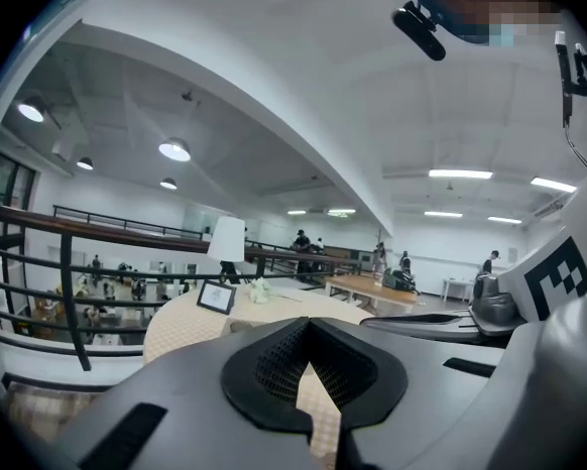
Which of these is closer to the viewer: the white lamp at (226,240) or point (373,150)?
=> the white lamp at (226,240)
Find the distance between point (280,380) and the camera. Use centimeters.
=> 6.2 centimeters
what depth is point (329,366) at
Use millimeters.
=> 71 millimeters
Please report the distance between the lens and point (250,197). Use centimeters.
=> 593.6 centimeters
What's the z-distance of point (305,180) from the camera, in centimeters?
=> 438.4 centimeters
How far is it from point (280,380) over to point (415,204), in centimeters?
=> 609.5 centimeters
